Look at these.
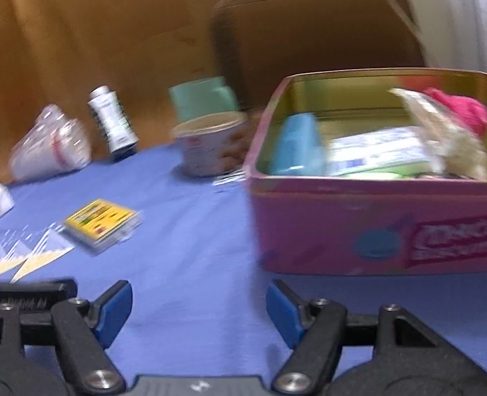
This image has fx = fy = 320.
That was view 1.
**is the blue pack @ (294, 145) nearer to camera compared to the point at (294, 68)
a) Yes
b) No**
a)

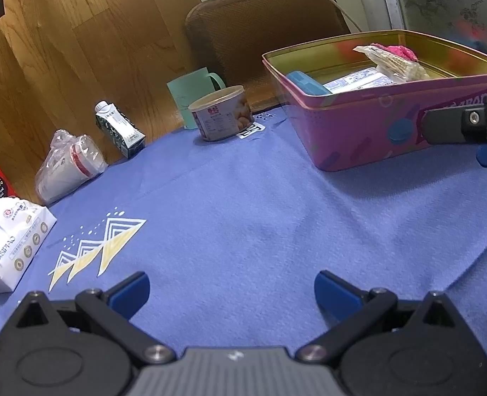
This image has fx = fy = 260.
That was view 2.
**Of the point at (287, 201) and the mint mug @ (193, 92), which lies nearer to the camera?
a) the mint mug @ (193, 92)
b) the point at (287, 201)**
b)

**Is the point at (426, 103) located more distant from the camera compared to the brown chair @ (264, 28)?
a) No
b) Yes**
a)

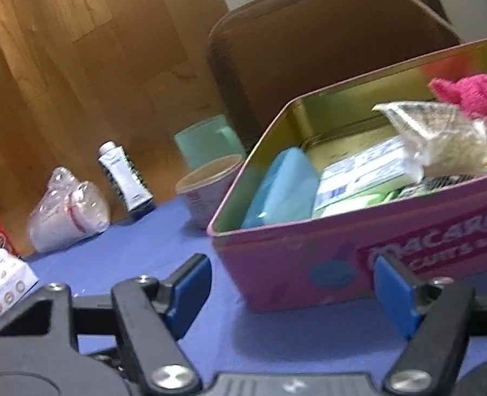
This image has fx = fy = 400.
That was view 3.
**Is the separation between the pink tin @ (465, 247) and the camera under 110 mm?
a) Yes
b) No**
b)

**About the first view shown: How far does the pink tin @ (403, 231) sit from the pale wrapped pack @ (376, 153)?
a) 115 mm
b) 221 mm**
a)

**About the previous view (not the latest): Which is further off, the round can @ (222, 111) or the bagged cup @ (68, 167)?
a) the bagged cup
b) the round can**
a)

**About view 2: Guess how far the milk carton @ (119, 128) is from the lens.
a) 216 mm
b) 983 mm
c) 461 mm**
c)

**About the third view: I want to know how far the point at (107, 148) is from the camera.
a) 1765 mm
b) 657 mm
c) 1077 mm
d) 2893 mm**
b)

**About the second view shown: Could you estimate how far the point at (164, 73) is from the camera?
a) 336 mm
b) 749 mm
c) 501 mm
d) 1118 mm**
c)

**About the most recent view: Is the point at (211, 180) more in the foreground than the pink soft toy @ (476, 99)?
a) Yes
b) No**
b)

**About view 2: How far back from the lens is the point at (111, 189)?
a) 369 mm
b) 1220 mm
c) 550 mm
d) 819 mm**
a)

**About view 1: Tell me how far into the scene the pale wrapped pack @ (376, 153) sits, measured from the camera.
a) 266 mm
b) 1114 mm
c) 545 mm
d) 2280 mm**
a)

